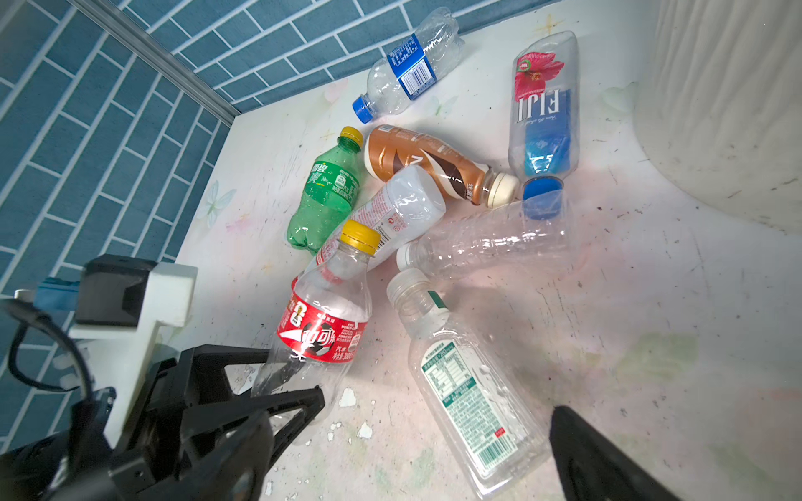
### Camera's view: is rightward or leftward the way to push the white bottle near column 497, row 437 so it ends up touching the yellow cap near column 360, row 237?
leftward

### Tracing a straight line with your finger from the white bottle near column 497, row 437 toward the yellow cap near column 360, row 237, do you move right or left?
left

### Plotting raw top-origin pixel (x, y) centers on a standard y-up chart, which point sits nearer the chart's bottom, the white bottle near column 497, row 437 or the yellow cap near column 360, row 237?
the yellow cap

